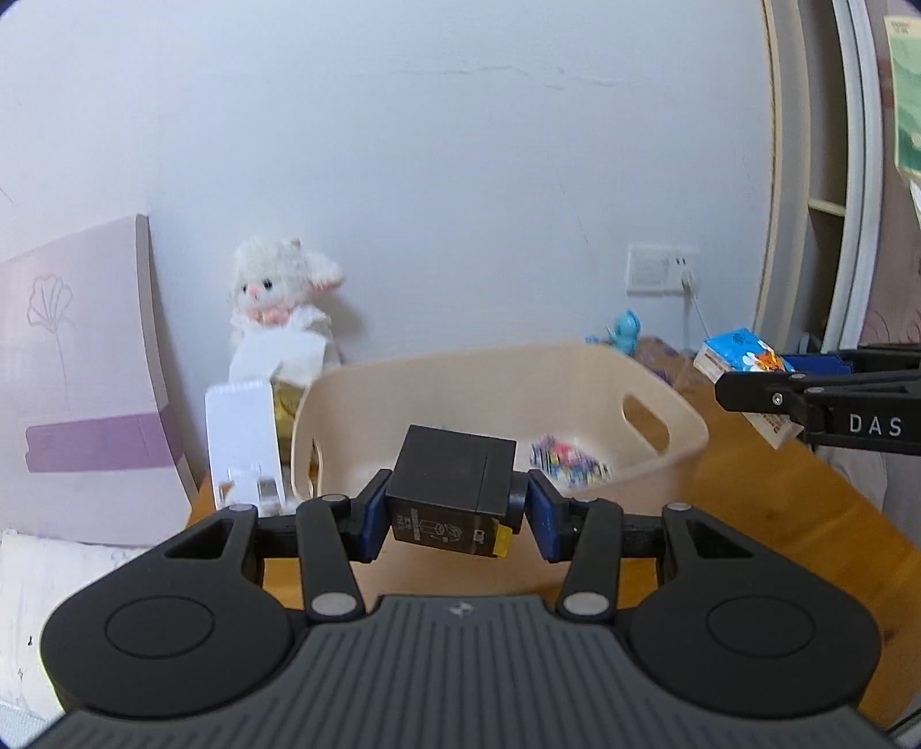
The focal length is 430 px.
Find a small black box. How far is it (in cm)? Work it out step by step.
Position in the image: (452, 490)
Opposite edges: (388, 481), (524, 503)
Apparent size = √((524 - 388)² + (503 - 481)²) = 138 px
Real size ≈ 4.4 cm
Distance = focal length · real size / apparent size = 430 · 4.4 / 138 = 13.7 cm
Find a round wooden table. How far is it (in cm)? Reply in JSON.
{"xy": [777, 507], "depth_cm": 34.6}
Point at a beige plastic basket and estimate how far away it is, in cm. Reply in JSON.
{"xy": [582, 375], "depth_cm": 43.9}
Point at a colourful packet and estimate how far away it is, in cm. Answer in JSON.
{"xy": [567, 461], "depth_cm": 40.6}
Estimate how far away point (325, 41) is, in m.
0.450
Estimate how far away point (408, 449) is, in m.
0.142
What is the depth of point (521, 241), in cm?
64.9
